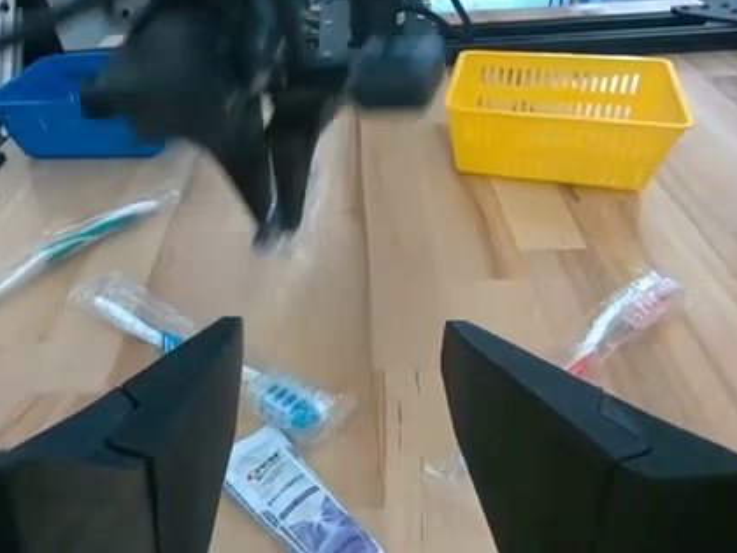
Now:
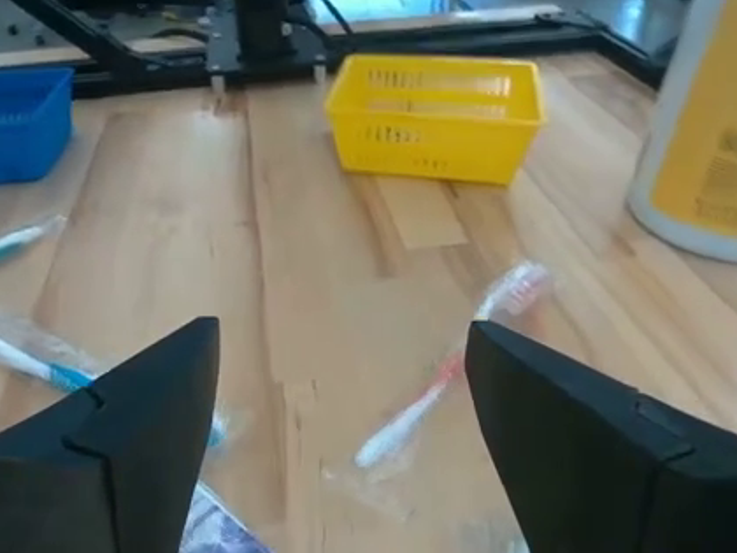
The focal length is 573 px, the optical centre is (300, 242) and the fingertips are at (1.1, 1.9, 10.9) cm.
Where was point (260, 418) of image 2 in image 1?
[362, 403]
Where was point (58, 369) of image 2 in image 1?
[169, 337]
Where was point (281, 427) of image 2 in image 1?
[382, 413]
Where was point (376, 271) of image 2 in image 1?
[486, 271]
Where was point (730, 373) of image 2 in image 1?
out of view
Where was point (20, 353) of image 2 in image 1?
[134, 319]
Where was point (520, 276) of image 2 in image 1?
[645, 288]
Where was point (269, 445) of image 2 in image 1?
[370, 430]
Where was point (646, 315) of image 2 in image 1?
out of view
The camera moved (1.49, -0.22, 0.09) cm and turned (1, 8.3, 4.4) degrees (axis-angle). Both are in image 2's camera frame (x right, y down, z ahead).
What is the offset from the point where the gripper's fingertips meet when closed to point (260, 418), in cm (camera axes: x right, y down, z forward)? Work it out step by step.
In image 1: (362, 403)
Lens distortion: small
Without the rotation = (362, 403) rotated by (-1, -8.3, -4.4) degrees = (291, 411)
Disparity in x = 291 - 260 = 31 px
Pixels from centre = 291 - 300 = -9 px
Depth = (focal length * move right - pixels from centre * move ahead) / disparity = (573 * 1.49 - (-9) * 0.09) / 31 = (853.77 - (-0.81)) / 31 = 854.58 / 31 = 27.6 cm
Right of the camera = (x - centre x) * depth / focal length = (260 - 300) * 27.6 / 573 = -1.9 cm
Down from the camera = (y - centre y) * depth / focal length = (418 - 242) * 27.6 / 573 = 8.5 cm
Offset = (right, down, depth) - fingertips = (-1.9, 8.5, 27.6) - (1.1, 1.9, 10.9) = (-3.0, 6.6, 16.7) cm
Between the fingers? no
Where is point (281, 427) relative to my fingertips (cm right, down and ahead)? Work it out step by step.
In image 1: (382, 413)
Lens distortion: small
Without the rotation = (382, 413) rotated by (-1, -8.3, -4.4) degrees = (312, 418)
Disparity in x = 312 - 281 = 31 px
Pixels from centre = 312 - 300 = 12 px
Depth = (focal length * move right - pixels from centre * move ahead) / disparity = (573 * 1.49 - 12 * 0.09) / 31 = (853.77 - 1.08) / 31 = 852.69 / 31 = 27.5 cm
Right of the camera = (x - centre x) * depth / focal length = (281 - 300) * 27.5 / 573 = -0.9 cm
Down from the camera = (y - centre y) * depth / focal length = (427 - 242) * 27.5 / 573 = 8.9 cm
Offset = (right, down, depth) - fingertips = (-0.9, 8.9, 27.5) - (1.1, 1.9, 10.9) = (-2.0, 7.0, 16.6) cm
Between the fingers? no
